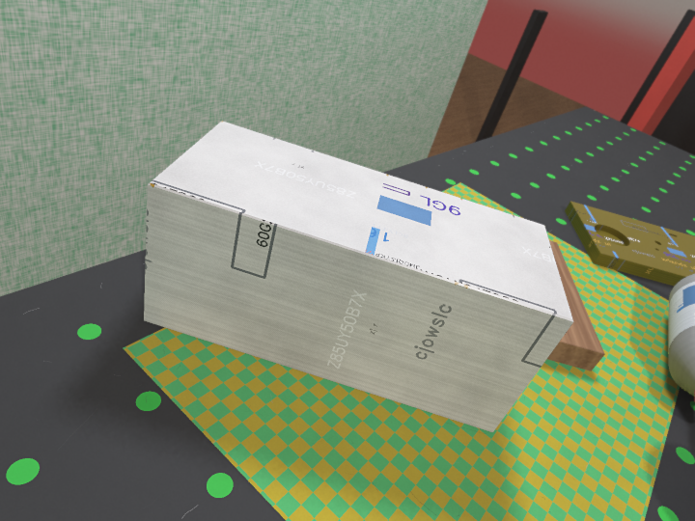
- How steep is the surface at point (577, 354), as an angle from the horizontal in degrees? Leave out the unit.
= 90
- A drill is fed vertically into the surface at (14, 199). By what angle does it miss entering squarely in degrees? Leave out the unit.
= 90
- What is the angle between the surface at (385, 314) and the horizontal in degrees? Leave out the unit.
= 90
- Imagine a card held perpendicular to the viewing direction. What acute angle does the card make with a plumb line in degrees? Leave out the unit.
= 35
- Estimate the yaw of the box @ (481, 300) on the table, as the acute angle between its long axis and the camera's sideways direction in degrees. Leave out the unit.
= 10
